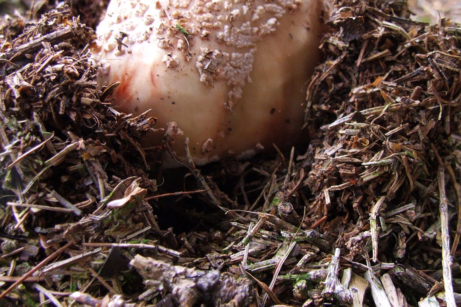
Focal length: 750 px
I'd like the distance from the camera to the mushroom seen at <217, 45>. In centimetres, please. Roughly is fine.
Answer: Roughly 17 centimetres
